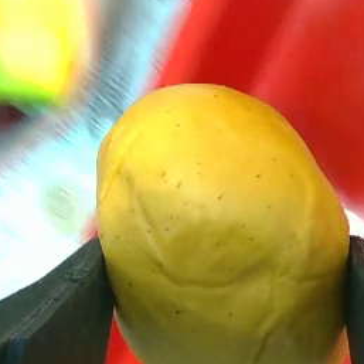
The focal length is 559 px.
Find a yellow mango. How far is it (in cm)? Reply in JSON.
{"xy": [221, 232], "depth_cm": 11.5}
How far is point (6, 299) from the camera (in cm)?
9.9
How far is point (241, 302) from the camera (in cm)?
11.8
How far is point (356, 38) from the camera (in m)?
0.25
